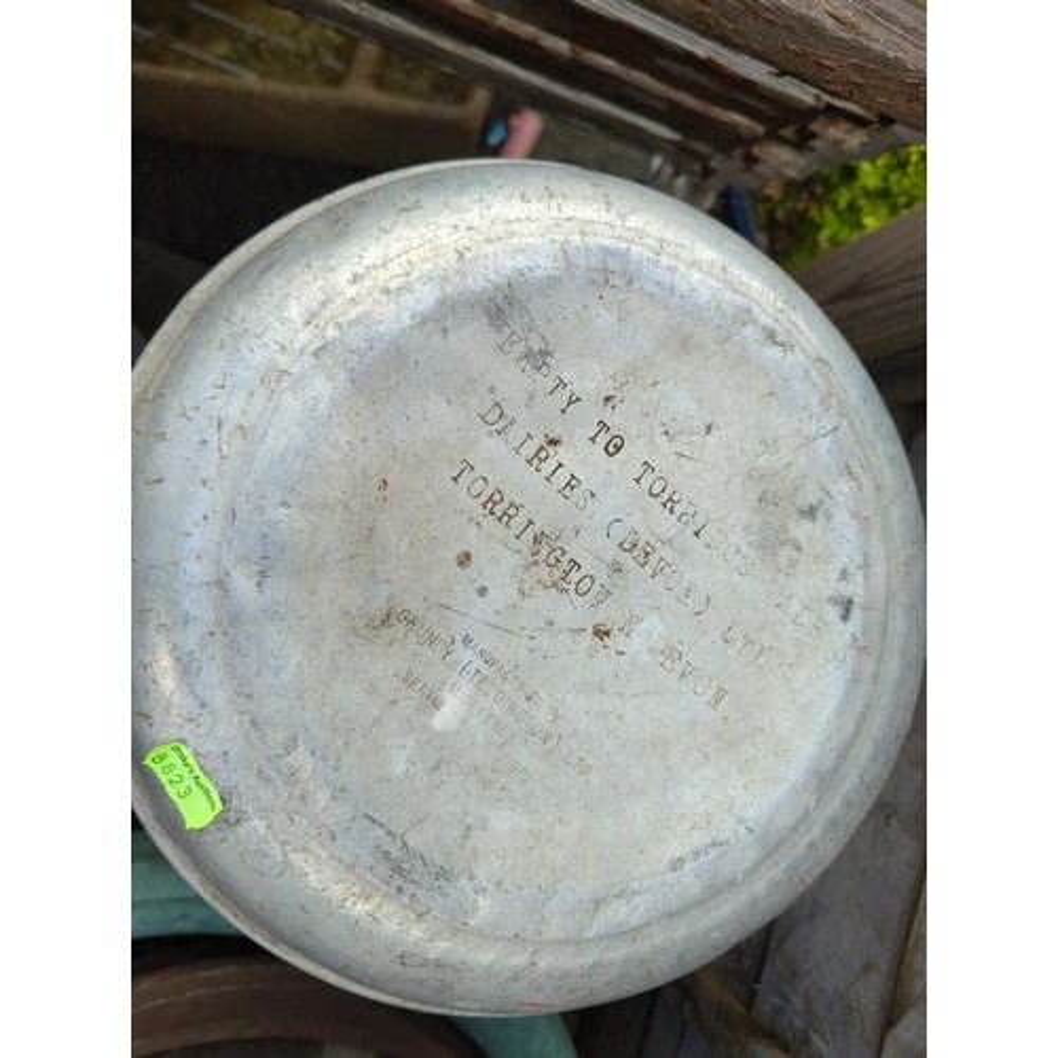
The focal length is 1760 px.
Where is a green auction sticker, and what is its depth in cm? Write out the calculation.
Location: (185, 783)
Opposite edges: (159, 745), (210, 822)
Apparent size = √((210 − 159)² + (822 − 745)²) = 92 px
Real size ≈ 2.4 cm
Distance = focal length × real size / apparent size = 1760 × 2.4 / 92 = 45.9 cm
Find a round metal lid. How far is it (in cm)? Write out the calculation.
Location: (515, 587)
Opposite edges: (458, 168), (566, 1006)
Apparent size = √((566 − 458)² + (1006 − 168)²) = 845 px
Real size ≈ 23.3 cm
Distance = focal length × real size / apparent size = 1760 × 23.3 / 845 = 48.5 cm
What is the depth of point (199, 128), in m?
0.679
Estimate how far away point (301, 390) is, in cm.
46.5
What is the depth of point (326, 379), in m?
0.467
